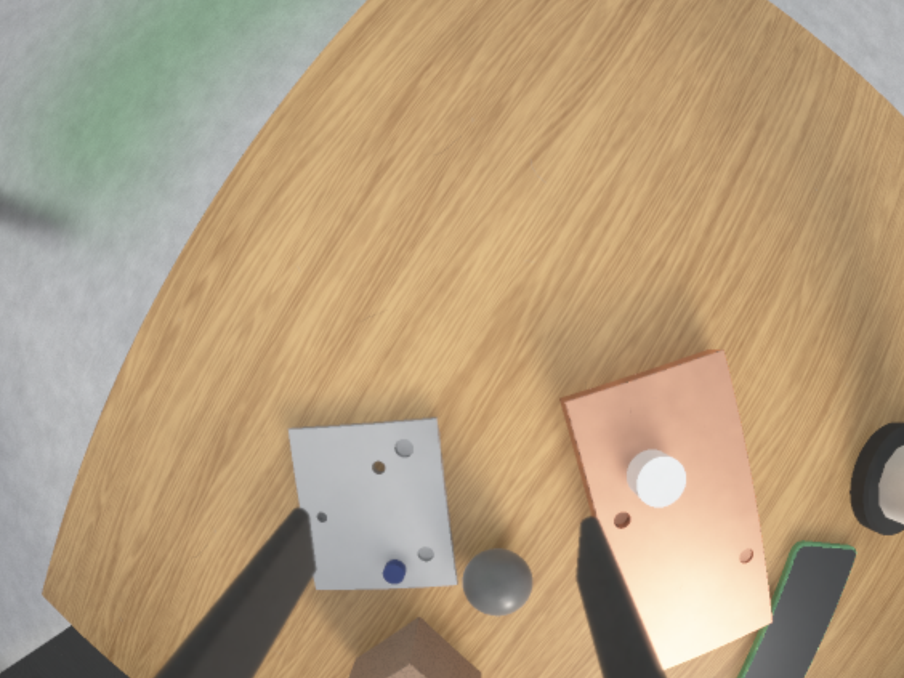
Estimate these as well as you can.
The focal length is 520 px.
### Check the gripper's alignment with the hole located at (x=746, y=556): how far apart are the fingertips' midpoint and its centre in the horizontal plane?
20.7 cm.

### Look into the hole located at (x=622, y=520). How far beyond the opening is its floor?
0.8 cm.

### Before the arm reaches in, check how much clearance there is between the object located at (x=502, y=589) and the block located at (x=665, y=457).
4.7 cm.

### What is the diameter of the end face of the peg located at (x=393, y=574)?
1.4 cm.

